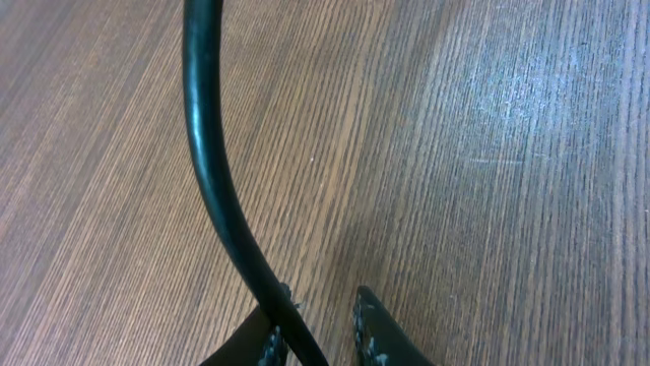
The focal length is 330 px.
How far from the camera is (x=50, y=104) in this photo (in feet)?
0.75

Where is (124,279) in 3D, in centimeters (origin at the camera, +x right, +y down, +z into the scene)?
(-9.4, 4.4, 15.2)

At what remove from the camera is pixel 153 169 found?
0.561ft

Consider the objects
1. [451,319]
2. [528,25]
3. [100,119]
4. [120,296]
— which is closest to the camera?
[451,319]

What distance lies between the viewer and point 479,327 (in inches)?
3.93

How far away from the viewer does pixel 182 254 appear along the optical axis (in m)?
0.15

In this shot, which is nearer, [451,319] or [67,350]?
[451,319]

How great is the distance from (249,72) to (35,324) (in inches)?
6.47

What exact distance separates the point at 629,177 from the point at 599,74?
0.127ft

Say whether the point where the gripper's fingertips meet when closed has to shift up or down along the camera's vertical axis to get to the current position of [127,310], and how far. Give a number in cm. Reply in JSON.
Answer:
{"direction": "down", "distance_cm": 2.3}

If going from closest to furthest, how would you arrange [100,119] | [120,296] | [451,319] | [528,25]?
1. [451,319]
2. [528,25]
3. [120,296]
4. [100,119]

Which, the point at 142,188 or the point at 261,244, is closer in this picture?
the point at 261,244

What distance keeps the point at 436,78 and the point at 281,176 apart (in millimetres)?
76

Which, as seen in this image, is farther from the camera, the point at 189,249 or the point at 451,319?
the point at 189,249

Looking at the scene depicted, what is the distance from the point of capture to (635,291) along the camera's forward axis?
91 millimetres

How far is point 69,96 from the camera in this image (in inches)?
8.81

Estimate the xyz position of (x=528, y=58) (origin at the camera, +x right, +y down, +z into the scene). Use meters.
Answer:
(0.078, -0.048, 0.125)

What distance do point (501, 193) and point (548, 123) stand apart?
0.03 meters

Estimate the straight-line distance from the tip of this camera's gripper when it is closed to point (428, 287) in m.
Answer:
0.04

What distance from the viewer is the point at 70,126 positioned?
211 millimetres

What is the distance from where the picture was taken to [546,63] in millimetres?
122

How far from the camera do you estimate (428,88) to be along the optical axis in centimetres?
13.4

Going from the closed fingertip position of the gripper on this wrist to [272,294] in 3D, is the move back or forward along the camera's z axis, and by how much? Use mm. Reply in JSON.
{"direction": "back", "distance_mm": 22}

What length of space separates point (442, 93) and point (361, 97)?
0.03 m

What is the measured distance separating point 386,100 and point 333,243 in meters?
0.06

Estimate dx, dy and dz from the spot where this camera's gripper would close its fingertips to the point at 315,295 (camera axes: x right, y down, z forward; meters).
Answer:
(-0.003, 0.007, 0.025)

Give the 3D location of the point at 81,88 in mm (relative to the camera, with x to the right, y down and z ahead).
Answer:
(-166, -64, 222)
